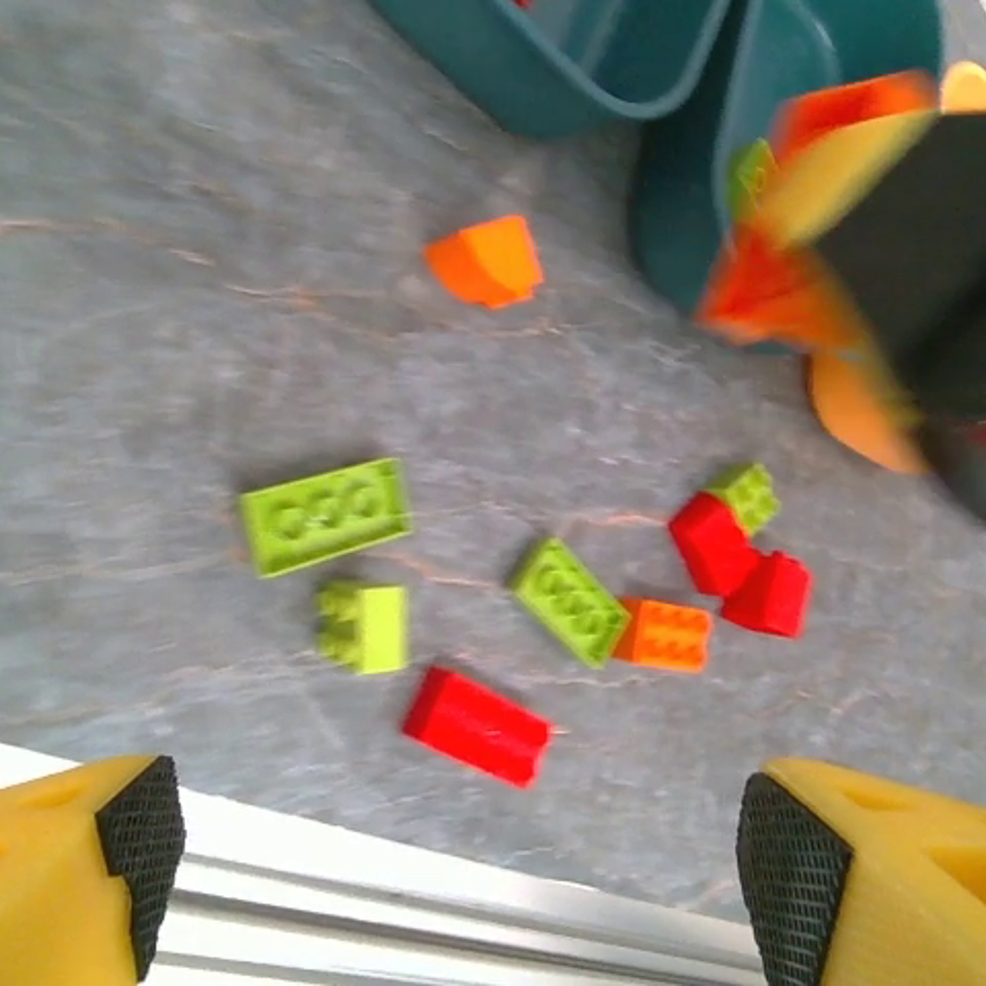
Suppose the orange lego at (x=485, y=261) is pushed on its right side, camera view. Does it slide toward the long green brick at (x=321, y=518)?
yes
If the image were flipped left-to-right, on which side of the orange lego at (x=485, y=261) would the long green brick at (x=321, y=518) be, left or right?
right
